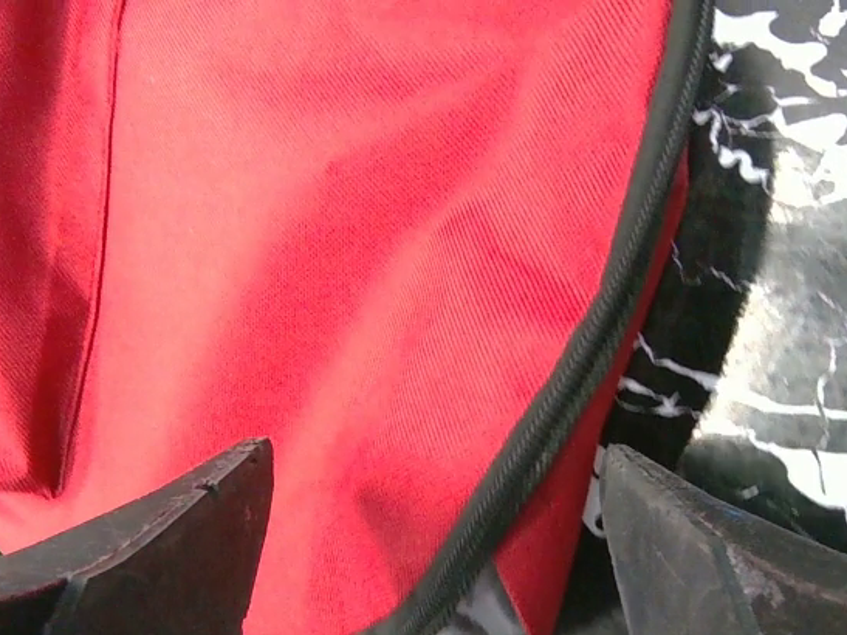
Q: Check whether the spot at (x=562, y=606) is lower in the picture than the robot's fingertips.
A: Yes.
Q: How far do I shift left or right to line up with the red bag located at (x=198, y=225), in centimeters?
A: Left 6.6 cm.
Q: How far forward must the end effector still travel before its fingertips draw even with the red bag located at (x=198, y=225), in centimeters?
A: 7.0 cm.
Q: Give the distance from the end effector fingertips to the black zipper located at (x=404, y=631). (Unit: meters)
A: 0.041 m.
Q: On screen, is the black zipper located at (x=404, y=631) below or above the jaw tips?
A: Below.
